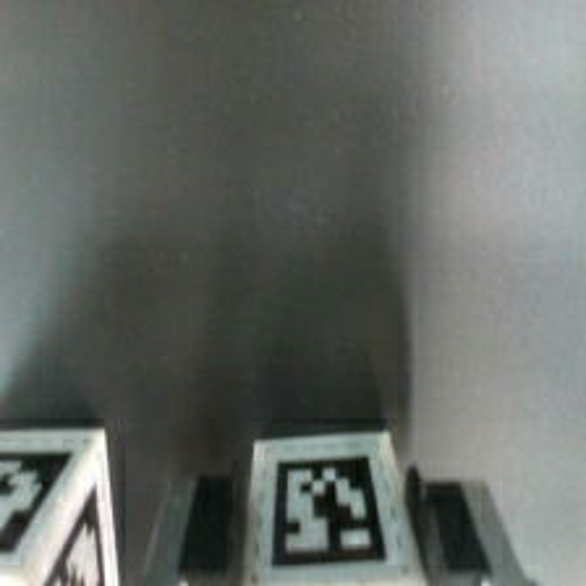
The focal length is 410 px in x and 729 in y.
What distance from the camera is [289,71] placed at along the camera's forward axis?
0.09 meters

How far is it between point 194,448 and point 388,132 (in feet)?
0.20

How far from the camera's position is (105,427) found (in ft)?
0.32

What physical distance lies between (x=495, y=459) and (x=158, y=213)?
0.08 meters

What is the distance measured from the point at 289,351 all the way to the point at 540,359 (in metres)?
0.06

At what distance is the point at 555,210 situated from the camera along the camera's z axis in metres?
0.09

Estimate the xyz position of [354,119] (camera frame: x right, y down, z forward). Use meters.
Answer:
(0.012, -0.020, 0.087)

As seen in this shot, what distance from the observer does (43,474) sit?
0.286 feet

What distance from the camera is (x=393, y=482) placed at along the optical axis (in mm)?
77

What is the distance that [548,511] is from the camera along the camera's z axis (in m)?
0.10

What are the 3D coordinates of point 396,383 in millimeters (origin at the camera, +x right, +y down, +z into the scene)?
(23, 12, 96)

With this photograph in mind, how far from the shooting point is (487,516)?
2.76 inches

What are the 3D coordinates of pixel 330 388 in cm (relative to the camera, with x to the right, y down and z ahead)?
(0.8, 1.3, 9.6)

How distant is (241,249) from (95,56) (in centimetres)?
3.7

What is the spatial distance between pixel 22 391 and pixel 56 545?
0.03 m

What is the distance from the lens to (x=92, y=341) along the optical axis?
0.10 metres

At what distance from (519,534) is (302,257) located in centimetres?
6.6

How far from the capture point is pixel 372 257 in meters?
0.09
